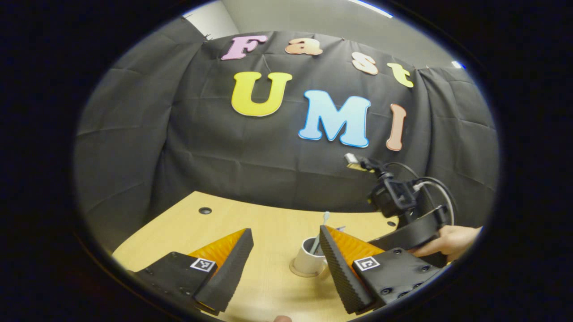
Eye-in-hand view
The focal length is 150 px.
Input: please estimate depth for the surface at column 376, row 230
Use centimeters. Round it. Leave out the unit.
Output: 53
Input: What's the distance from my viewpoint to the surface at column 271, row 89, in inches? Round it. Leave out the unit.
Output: 29
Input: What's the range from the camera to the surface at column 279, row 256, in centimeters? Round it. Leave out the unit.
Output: 36
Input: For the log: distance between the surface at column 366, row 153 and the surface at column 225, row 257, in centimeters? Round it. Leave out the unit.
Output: 89
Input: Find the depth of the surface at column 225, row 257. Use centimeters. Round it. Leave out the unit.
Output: 8
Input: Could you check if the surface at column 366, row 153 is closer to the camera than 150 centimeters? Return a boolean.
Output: True
